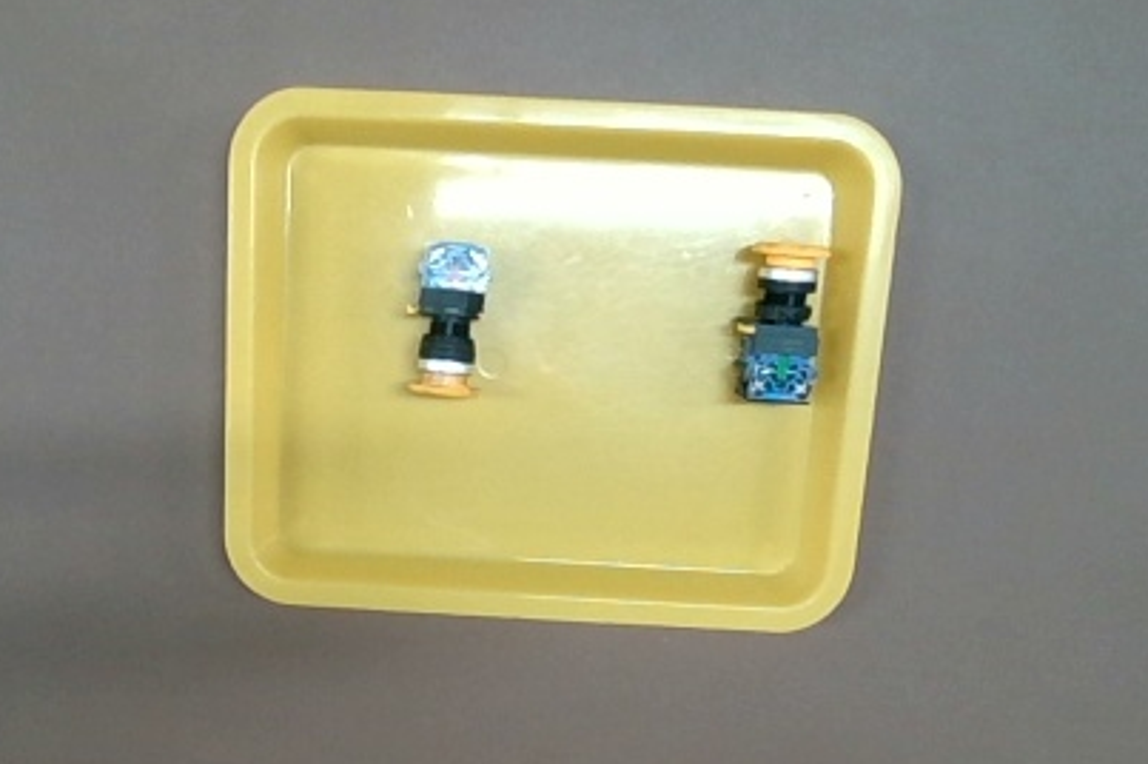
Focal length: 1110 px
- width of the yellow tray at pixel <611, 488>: 33.0 cm.
